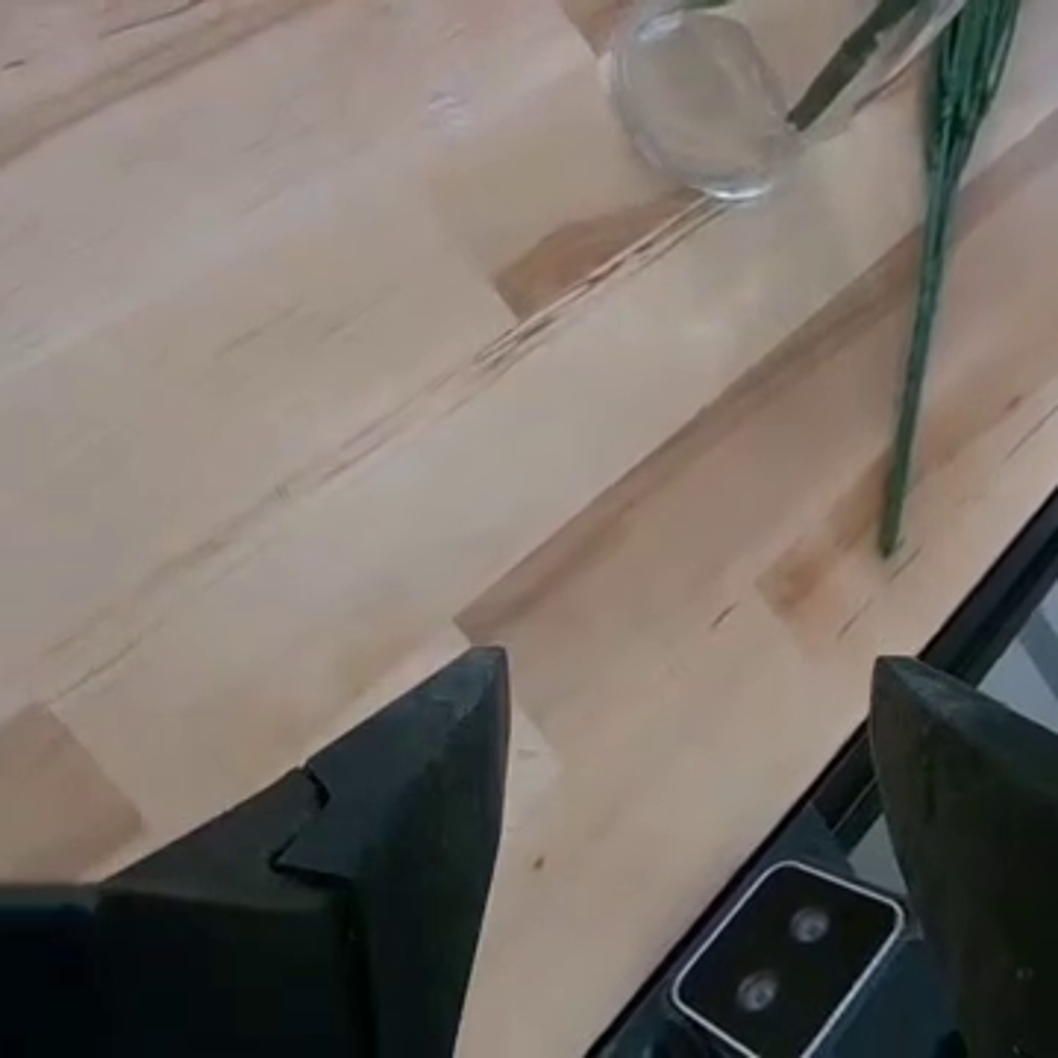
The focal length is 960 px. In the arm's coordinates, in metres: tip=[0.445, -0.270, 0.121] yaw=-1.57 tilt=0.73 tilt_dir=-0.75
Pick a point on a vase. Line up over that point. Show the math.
Vase: at (745, 74)
Where the gripper would land: (399, 698)
Error right in the picture ≈ 0.088 m
Error up in the picture ≈ 0.171 m
Picture right, in the arm's axes = (cos(yaw), sin(yaw)) = (cos(-1.57), sin(-1.57)) = (0.001, -1.000)
Picture up, in the arm's axes = (-sin(yaw), cos(yaw)) = (1.000, 0.001)
Move = error right * picture right + error up * picture up = 0.088 * (0.001, -1.000) + 0.171 * (1.000, 0.001) = (0.171, -0.088) m
Goal = tip + move = (0.445, -0.270) + (0.171, -0.088) = (0.616, -0.358) m
Distance to move = sqrt(0.171^2 + (-0.088)^2) = 0.192 m
Already lined up (within 0.02 m)? 0.192 >= 0.02, so no
